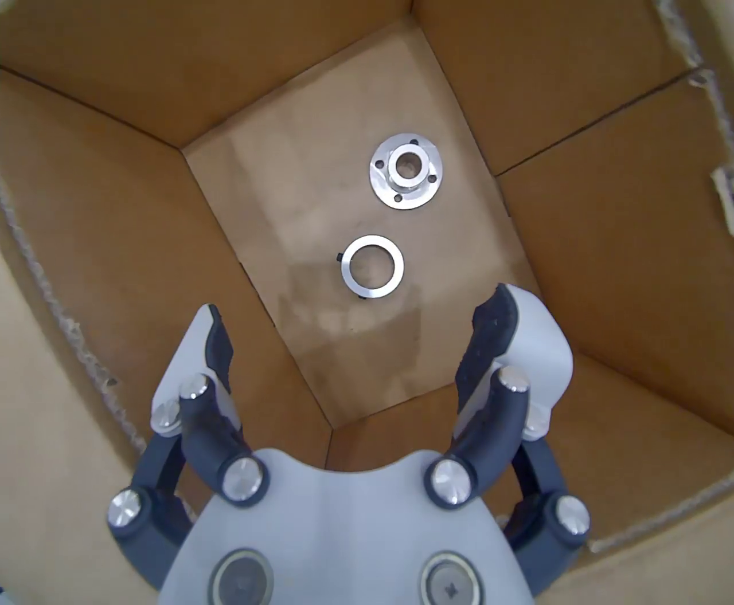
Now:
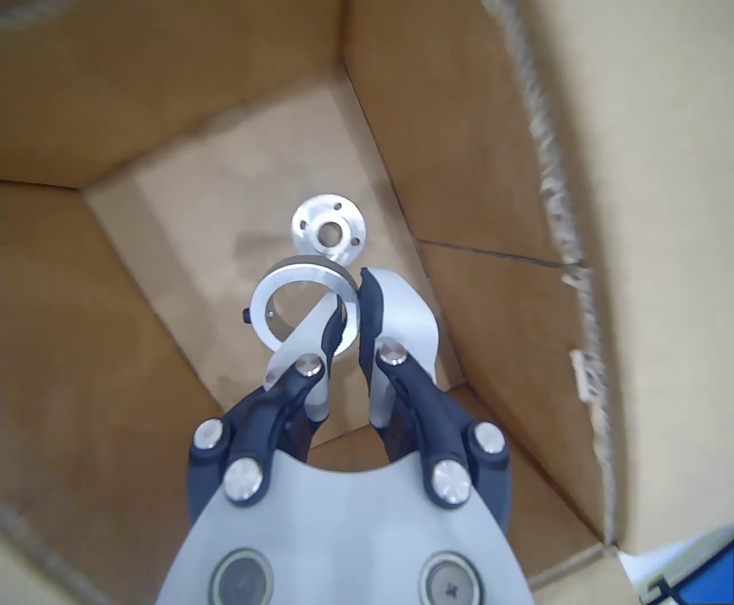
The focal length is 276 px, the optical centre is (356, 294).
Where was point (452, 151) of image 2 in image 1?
[544, 24]
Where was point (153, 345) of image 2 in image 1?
[239, 287]
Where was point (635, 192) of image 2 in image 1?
out of view
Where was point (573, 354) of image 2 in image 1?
[715, 175]
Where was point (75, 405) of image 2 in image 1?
[175, 309]
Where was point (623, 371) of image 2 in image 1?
out of view
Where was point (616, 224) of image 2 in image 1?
[722, 8]
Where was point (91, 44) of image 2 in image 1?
out of view
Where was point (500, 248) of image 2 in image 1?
[611, 104]
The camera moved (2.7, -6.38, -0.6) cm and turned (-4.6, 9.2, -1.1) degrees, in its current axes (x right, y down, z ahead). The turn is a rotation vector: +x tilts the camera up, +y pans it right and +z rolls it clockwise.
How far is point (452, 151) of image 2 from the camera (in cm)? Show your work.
Same point in image 1: (544, 24)
Lens distortion: too large to triangulate
Estimated depth ≈ 11.3 cm
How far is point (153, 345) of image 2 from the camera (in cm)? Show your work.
Same point in image 1: (239, 287)
Lens distortion: small
With the camera's turn undone = (239, 287) rotated by (4.6, -9.2, 1.1) degrees = (182, 260)
Parallax in y = 260 − 345 = -85 px
Pixels from centre = 260 − 294 = -34 px
Depth = (focal length × move down − pixels from centre × move ahead) / parallax = (276 × (-6.38) − (-34) × (-0.6)) / (-85) = (-1760.88 − 20.4) / (-85) = -1781.28 / (-85) = 21.0 cm
